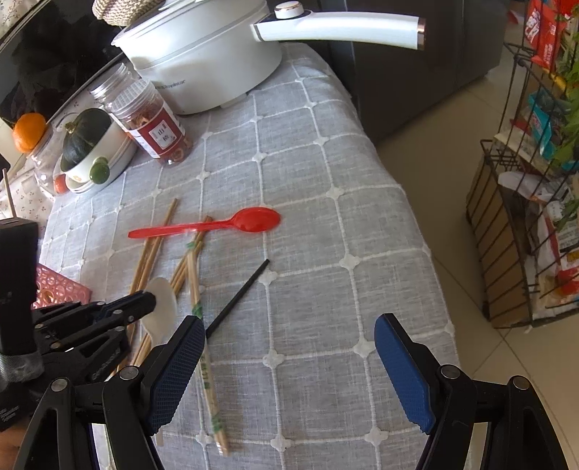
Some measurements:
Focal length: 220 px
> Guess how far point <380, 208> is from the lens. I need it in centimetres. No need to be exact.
About 23cm.
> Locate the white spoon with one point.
<163, 304>
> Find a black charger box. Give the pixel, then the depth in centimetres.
This image doesn't seem to have a black charger box in it.
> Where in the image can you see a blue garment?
I'd need a view that shows the blue garment, and this one doesn't.
